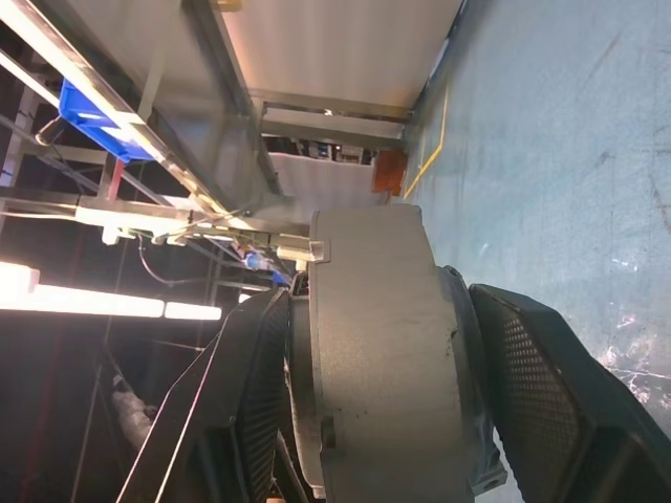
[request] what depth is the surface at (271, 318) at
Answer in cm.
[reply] ~8.2cm
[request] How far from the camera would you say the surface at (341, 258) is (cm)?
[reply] ~9.3cm
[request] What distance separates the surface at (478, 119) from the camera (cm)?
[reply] ~47.9cm
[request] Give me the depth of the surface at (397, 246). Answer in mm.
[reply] ~95mm
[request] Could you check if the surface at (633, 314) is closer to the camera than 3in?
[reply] no
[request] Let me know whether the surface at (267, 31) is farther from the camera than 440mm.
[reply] yes
